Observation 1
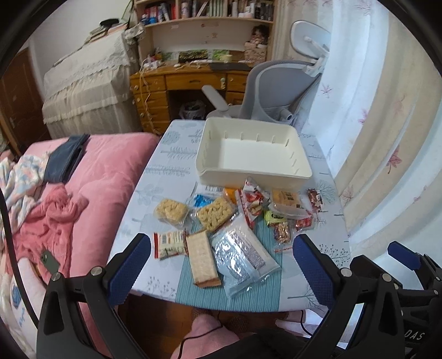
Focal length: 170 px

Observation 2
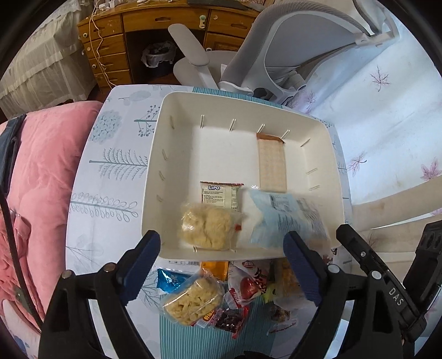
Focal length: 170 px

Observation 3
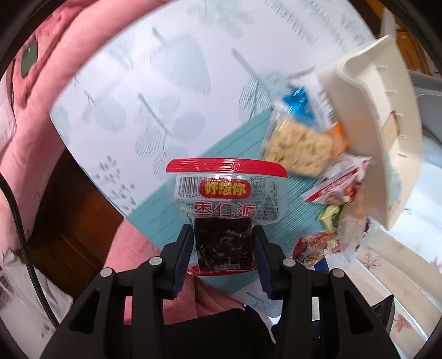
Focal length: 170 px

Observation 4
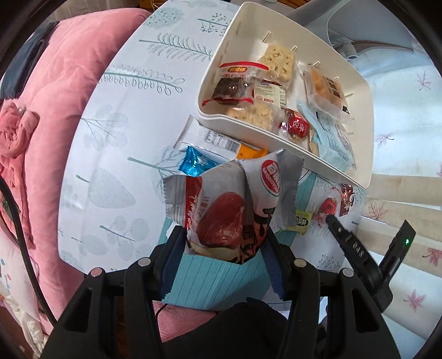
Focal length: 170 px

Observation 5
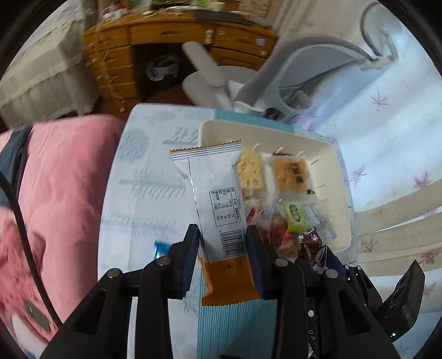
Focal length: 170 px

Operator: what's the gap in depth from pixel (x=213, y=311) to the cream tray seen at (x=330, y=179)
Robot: 3.9 inches
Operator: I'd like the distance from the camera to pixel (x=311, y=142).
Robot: 13.3 inches
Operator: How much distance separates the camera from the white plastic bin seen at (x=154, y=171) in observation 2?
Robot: 9.0 inches
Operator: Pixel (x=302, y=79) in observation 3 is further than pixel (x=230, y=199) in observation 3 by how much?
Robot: 2.2 inches
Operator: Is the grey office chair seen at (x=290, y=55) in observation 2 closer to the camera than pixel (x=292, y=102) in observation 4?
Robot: no
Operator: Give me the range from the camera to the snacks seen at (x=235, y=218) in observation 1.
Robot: 15.4 inches
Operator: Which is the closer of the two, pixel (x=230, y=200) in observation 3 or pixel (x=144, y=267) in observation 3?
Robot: pixel (x=144, y=267) in observation 3
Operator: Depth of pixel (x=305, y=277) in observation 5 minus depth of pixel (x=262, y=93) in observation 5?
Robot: -14.8 inches
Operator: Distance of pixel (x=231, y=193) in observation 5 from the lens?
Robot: 4.8 inches
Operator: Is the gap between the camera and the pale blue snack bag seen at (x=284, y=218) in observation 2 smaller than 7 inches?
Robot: no
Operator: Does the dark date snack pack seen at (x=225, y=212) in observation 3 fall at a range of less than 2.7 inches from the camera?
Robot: no
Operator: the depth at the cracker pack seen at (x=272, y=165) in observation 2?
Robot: 12.6 inches
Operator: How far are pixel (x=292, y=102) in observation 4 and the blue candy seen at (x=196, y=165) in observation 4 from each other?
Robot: 8.4 inches
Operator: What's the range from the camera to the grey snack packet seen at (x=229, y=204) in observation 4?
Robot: 3.7 inches
